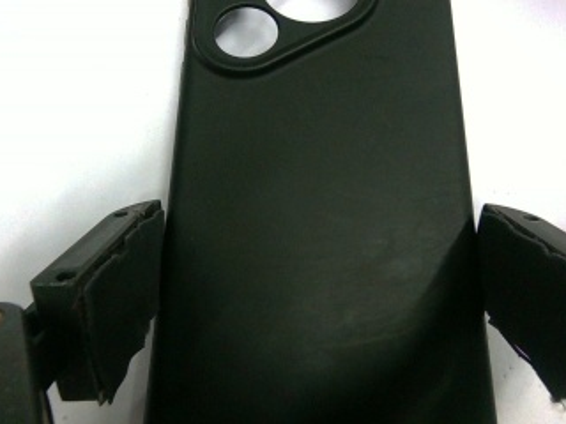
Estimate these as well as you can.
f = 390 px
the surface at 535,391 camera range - 9 centimetres
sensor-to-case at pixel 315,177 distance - 9 centimetres
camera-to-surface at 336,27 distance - 10 centimetres
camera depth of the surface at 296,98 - 9 centimetres
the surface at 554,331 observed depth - 6 centimetres
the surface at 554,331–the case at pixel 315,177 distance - 5 centimetres
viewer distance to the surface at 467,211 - 9 centimetres
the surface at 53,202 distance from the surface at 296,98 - 7 centimetres
